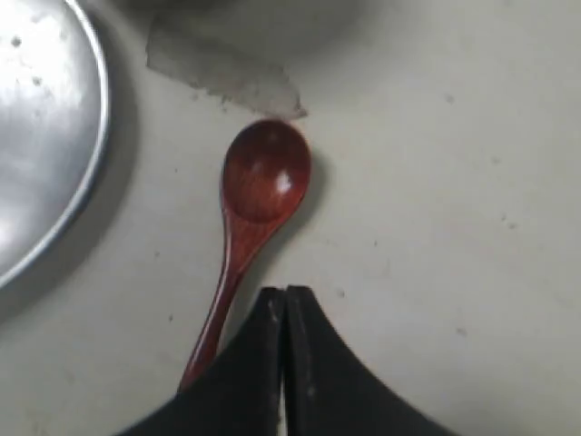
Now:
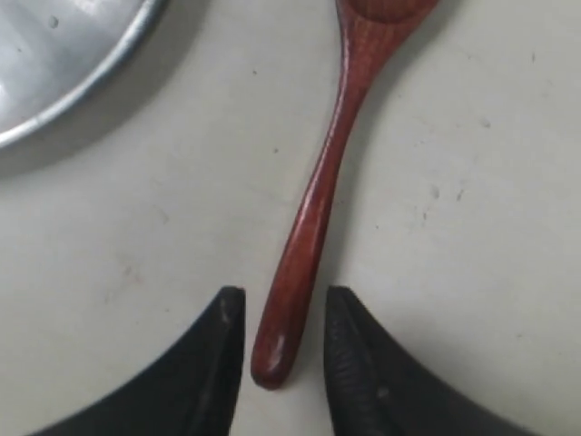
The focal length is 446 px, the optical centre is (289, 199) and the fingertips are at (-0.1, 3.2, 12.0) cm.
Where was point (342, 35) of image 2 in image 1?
[225, 230]
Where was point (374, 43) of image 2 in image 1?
[250, 235]
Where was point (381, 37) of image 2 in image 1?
[255, 232]
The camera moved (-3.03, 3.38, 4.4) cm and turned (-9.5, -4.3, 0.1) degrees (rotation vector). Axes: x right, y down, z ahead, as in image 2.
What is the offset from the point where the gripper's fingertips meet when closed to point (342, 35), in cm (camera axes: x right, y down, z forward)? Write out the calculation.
Same point in image 1: (225, 230)
Lens distortion: small
Corrected for the turn = (225, 230) rotated by (9.5, 4.3, -0.1) degrees = (259, 156)
Shift in y = 156 − 35 = 121 px
Pixels from centre = 156 − 199 = -43 px
Depth = (focal length × move down − pixels from centre × move ahead) ÷ shift = (446 × 3.38 − (-43) × 4.4) ÷ 121 = (1507.48 − (-189.2)) ÷ 121 = 1696.68 ÷ 121 = 14.0 cm
Right of the camera = (x − centre x) × depth ÷ focal length = (342 − 289) × 14.0 ÷ 446 = 1.7 cm
Down from the camera = (y − centre y) × depth ÷ focal length = (35 − 199) × 14.0 ÷ 446 = -5.1 cm
Offset = (right, down, depth) − fingertips = (1.7, -5.1, 14.0) − (-0.1, 3.2, 12.0) = (1.8, -8.3, 2.0) cm
Between the fingers? no
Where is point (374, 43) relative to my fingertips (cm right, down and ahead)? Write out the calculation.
Same point in image 1: (250, 235)
Lens distortion: small
Corrected for the turn = (250, 235) rotated by (9.5, 4.3, -0.1) degrees = (284, 161)
Shift in y = 161 − 43 = 118 px
Pixels from centre = 161 − 199 = -38 px
Depth = (focal length × move down − pixels from centre × move ahead) ÷ shift = (446 × 3.38 − (-38) × 4.4) ÷ 118 = (1507.48 − (-167.2)) ÷ 118 = 1674.68 ÷ 118 = 14.2 cm
Right of the camera = (x − centre x) × depth ÷ focal length = (374 − 289) × 14.2 ÷ 446 = 2.7 cm
Down from the camera = (y − centre y) × depth ÷ focal length = (43 − 199) × 14.2 ÷ 446 = -5.0 cm
Offset = (right, down, depth) − fingertips = (2.7, -5.0, 14.2) − (-0.1, 3.2, 12.0) = (2.8, -8.2, 2.2) cm
Between the fingers? no
